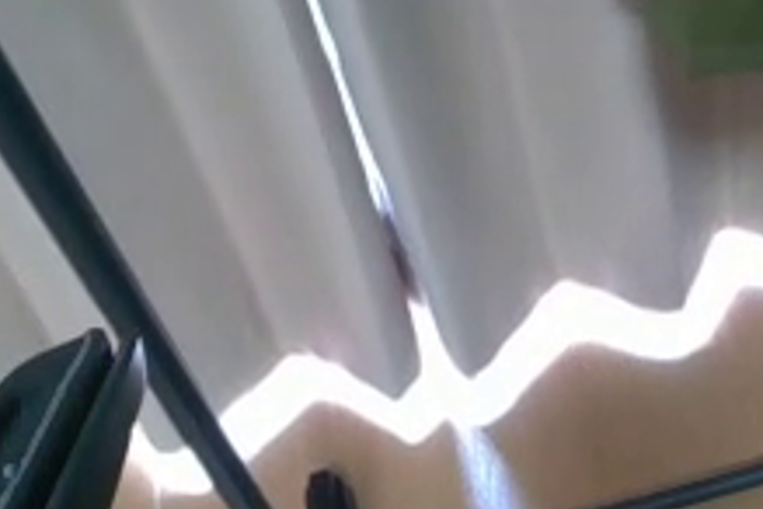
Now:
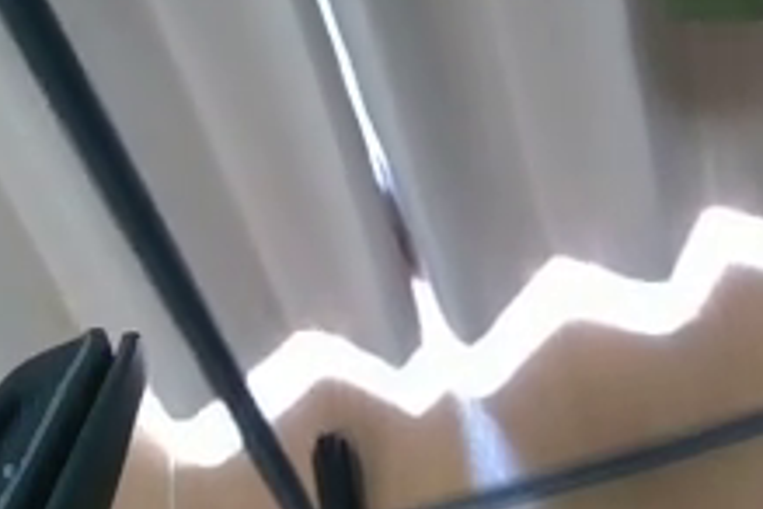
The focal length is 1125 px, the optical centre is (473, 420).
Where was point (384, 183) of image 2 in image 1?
[381, 203]
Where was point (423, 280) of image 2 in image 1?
[421, 304]
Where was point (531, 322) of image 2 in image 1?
[536, 348]
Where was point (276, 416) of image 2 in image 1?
[262, 451]
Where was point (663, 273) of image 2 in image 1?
[676, 300]
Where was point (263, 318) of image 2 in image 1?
[252, 340]
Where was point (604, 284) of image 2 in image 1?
[613, 309]
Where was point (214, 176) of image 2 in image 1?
[199, 199]
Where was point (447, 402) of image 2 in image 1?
[446, 433]
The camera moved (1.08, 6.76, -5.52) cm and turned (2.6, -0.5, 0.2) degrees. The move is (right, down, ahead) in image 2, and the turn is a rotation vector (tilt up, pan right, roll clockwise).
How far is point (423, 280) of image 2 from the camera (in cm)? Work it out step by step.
Match in image 1: (421, 304)
Lens distortion: small
Corrected for the turn = (421, 304) rotated by (-2.6, 0.5, -0.2) degrees = (431, 356)
Parallax in y = 356 − 280 = 76 px
Pixels from centre = 356 − 420 = -64 px
Depth = (focal length × move down − pixels from centre × move ahead) / parallax = (1125 × 6.76 − (-64) × (-5.52)) / 76 = (7605 − 353.28) / 76 = 7251.72 / 76 = 95.4 cm
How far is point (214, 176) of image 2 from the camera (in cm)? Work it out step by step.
Match in image 1: (199, 199)
Lens distortion: small
Corrected for the turn = (199, 199) rotated by (-2.6, 0.5, -0.2) degrees = (211, 253)
Parallax in y = 253 − 176 = 77 px
Pixels from centre = 253 − 420 = -167 px
Depth = (focal length × move down − pixels from centre × move ahead) / parallax = (1125 × 6.76 − (-167) × (-5.52)) / 77 = (7605 − 921.84) / 77 = 6683.16 / 77 = 86.8 cm
